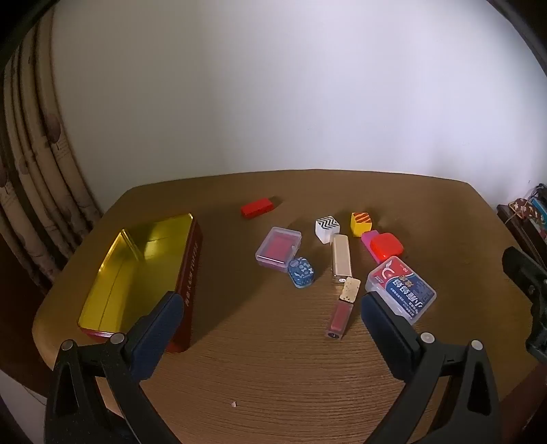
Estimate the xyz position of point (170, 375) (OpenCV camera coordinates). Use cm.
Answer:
(-12.6, 17.7, 19.3)

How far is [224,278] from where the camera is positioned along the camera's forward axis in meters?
0.312

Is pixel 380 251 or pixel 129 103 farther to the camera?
pixel 129 103

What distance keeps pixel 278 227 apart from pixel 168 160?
1.545 ft

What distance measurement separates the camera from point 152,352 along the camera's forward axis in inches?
2.51

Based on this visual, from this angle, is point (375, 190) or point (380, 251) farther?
point (375, 190)

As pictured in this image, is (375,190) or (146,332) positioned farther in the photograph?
(375,190)

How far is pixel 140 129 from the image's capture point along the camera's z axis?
51.4cm

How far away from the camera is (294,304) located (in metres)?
0.270

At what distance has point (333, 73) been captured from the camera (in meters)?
0.384

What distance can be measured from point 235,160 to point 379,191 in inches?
15.86

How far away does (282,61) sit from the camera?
378 mm

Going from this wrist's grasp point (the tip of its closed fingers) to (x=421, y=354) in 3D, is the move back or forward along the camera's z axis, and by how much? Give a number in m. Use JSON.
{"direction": "back", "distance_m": 0.079}

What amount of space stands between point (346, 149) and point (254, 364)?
541 mm

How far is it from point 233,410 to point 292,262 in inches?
8.64

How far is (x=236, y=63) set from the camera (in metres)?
0.387

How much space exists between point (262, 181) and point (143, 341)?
503 mm

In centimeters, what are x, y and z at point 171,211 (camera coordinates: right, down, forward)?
(-24.7, -5.2, 46.8)

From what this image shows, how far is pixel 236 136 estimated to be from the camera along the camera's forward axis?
0.527 m

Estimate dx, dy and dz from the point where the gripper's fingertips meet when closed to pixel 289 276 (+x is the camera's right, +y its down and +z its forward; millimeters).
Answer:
(25, 29, 175)

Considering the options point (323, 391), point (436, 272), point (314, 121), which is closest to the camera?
point (323, 391)

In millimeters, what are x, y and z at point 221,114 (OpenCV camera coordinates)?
(-137, -320, 485)

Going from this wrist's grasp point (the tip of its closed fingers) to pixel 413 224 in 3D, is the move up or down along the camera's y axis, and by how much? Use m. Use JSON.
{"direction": "up", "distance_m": 0.053}

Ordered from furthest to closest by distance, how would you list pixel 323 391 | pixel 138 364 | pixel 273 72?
pixel 273 72 > pixel 323 391 > pixel 138 364

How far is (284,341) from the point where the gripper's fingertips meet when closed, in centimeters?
14.1

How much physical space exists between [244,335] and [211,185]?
430 mm

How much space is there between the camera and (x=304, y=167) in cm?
56.9
